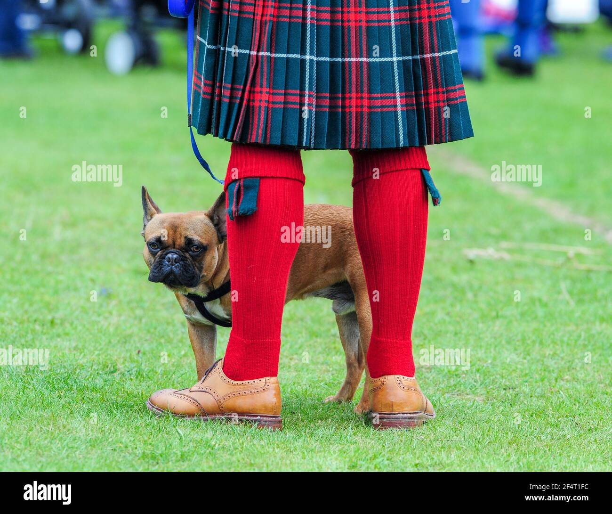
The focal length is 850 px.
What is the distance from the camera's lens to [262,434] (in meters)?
2.42

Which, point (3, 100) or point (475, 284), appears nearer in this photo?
point (475, 284)

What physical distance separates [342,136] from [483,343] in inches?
68.9

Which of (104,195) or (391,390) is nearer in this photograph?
(391,390)

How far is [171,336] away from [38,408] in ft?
3.99

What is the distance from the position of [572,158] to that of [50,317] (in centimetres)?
674

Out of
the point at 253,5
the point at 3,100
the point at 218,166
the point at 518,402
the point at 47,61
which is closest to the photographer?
the point at 253,5

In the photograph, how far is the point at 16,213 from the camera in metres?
5.94

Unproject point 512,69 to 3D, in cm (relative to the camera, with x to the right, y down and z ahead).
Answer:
(365, -330, 1507)

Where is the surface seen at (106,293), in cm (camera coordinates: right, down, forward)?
(-102, 19, 437)

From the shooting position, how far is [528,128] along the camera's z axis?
10.7 m

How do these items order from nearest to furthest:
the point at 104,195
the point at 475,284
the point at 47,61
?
the point at 475,284, the point at 104,195, the point at 47,61

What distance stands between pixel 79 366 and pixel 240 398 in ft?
3.34

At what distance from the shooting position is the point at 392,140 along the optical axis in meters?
2.37

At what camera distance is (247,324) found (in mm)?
2424

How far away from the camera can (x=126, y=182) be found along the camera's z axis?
284 inches

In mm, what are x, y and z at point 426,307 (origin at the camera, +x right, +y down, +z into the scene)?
(624, 261, 4434)

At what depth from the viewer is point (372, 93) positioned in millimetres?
2352

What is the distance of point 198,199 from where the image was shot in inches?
264

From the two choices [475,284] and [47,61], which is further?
[47,61]

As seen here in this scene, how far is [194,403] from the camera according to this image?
2525 millimetres

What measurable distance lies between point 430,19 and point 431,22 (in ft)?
0.04

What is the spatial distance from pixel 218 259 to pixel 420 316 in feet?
5.33
